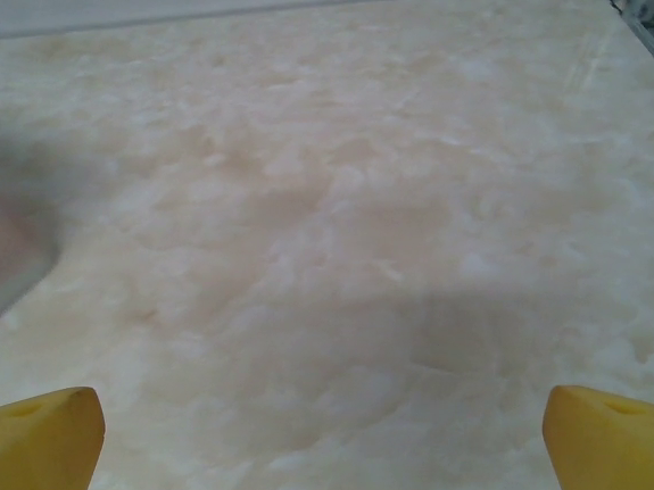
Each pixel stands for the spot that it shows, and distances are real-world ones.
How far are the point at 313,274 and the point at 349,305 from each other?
0.030 meters

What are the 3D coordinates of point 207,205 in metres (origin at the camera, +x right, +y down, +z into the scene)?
(-0.083, -0.028, 0.309)

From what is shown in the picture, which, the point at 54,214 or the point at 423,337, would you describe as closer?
the point at 423,337

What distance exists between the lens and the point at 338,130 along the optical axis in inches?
13.52

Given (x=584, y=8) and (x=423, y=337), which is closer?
(x=423, y=337)

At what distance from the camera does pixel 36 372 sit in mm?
246

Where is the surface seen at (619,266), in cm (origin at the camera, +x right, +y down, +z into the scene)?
(16.8, 1.2, 25.8)

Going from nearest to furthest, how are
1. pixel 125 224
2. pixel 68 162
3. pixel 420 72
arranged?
pixel 125 224 → pixel 68 162 → pixel 420 72

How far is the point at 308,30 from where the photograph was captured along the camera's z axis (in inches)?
16.94

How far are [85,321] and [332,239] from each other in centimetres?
15.6

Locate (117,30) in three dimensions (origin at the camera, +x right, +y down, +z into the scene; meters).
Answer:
(-0.220, -0.226, 0.461)

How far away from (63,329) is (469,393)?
0.758 feet

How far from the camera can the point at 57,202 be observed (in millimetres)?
321

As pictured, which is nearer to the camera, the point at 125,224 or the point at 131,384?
the point at 131,384

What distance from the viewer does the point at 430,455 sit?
208mm

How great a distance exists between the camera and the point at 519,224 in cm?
28.0

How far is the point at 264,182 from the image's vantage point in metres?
0.317

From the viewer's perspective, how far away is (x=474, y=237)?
277 millimetres

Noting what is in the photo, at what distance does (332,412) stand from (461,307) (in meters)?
0.091

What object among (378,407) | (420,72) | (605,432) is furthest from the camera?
(420,72)

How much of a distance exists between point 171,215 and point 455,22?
1.046 feet

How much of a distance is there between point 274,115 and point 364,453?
0.258 metres

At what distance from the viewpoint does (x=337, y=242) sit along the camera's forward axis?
28.2cm
